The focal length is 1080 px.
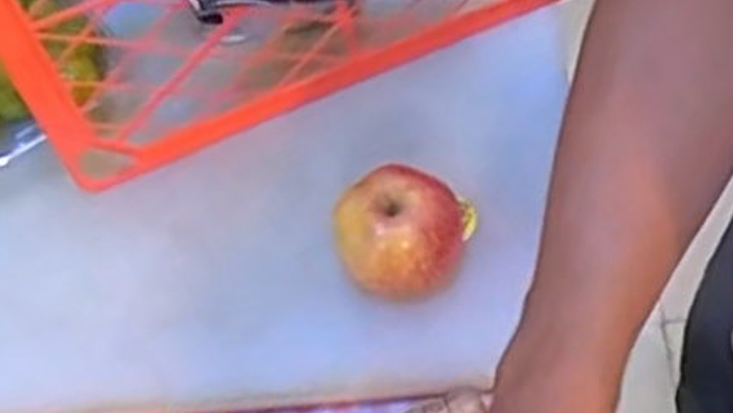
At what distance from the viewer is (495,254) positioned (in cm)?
64.5

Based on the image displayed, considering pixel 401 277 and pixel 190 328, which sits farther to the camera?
pixel 190 328

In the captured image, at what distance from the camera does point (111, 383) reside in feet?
2.154

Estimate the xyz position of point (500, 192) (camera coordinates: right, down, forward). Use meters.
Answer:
(0.083, -0.009, 0.658)

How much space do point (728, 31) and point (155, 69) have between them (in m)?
0.347

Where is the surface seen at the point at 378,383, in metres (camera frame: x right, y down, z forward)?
(0.007, 0.103, 0.635)

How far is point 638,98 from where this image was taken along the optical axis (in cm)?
42.9

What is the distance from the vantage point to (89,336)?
2.198 feet

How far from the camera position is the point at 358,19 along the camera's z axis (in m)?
0.666

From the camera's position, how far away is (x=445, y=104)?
0.695 meters

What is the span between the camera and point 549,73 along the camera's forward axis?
70.1 cm

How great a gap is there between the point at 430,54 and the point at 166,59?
0.173m

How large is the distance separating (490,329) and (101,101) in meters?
0.269

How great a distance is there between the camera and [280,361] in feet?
2.134

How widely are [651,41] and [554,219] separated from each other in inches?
3.36

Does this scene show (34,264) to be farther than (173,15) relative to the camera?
Yes

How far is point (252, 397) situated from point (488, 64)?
0.853 feet

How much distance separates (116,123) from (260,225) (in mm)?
108

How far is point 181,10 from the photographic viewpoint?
0.618 meters

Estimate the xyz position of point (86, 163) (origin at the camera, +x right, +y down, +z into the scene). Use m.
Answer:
(-0.174, -0.027, 0.687)

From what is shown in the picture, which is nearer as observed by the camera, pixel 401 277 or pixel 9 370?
pixel 401 277
